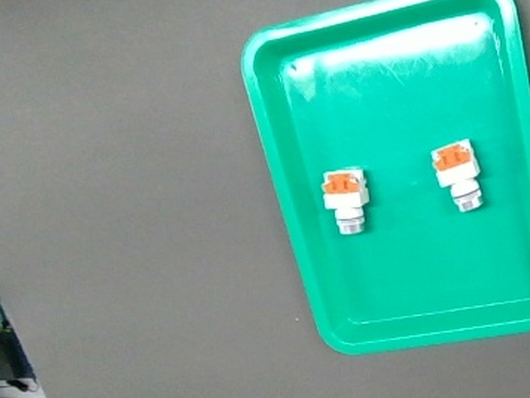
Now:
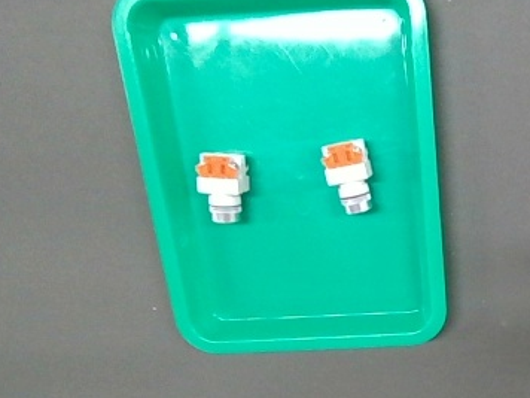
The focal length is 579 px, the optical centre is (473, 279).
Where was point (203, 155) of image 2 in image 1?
[327, 174]
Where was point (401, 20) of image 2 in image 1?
[492, 21]
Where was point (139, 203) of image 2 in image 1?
[275, 225]
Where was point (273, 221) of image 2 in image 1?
[393, 227]
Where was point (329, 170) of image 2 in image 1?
[440, 173]
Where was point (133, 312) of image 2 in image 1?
[279, 324]
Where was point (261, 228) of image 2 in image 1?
[383, 235]
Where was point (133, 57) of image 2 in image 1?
[260, 96]
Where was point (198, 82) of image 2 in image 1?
[316, 109]
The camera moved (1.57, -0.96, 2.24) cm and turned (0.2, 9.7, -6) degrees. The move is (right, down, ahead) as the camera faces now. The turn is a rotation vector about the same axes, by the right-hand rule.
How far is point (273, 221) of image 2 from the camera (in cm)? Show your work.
Same point in image 1: (393, 227)
Lens distortion: small
With the camera's turn undone = (393, 227) rotated by (-0.2, -9.7, 6) degrees = (296, 213)
Shift in x = 296 - 273 = 23 px
Pixels from centre = 296 - 473 = -177 px
Depth = (focal length · move right - pixels from centre · move ahead) / shift = (579 · 1.57 - (-177) · 2.24) / 23 = (909.03 - (-396.48)) / 23 = 1305.51 / 23 = 56.8 cm
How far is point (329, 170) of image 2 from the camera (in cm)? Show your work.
Same point in image 1: (440, 173)
Lens distortion: small
With the camera's turn undone = (440, 173) rotated by (-0.2, -9.7, 6) degrees = (352, 165)
Shift in x = 352 - 329 = 23 px
Pixels from centre = 352 - 473 = -121 px
Depth = (focal length · move right - pixels from centre · move ahead) / shift = (579 · 1.57 - (-121) · 2.24) / 23 = (909.03 - (-271.04)) / 23 = 1180.07 / 23 = 51.3 cm
